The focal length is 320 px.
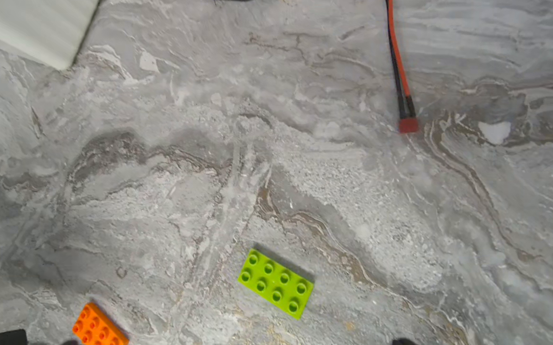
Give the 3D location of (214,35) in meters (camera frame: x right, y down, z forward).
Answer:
(-0.074, -0.149, 0.368)

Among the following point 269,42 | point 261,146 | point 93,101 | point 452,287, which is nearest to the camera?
point 452,287

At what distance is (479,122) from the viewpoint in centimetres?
29.1

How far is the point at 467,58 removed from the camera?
0.305 metres

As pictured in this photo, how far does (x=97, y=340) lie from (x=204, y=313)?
4.93 inches

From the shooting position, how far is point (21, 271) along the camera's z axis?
1.181 feet

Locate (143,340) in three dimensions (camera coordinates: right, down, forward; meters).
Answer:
(-0.137, 0.160, 0.311)

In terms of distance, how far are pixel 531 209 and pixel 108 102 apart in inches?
17.19

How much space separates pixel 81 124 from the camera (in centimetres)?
38.5

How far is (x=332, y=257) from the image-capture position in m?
0.290

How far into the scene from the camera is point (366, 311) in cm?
27.6

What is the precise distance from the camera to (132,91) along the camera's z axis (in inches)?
14.87

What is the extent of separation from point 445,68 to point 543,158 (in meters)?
0.101

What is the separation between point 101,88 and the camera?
1.281 ft

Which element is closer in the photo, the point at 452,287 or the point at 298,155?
the point at 452,287

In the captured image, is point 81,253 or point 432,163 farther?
point 81,253

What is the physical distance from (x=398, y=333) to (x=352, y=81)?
211mm

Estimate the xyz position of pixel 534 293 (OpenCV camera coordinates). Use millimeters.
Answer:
(187, 83, 258)

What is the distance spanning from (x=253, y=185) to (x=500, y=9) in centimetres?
26.3

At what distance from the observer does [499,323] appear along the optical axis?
10.11 inches

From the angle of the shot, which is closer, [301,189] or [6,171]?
[301,189]

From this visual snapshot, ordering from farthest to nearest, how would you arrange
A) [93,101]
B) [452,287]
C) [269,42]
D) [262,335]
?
[93,101]
[269,42]
[262,335]
[452,287]

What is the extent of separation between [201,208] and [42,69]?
321mm
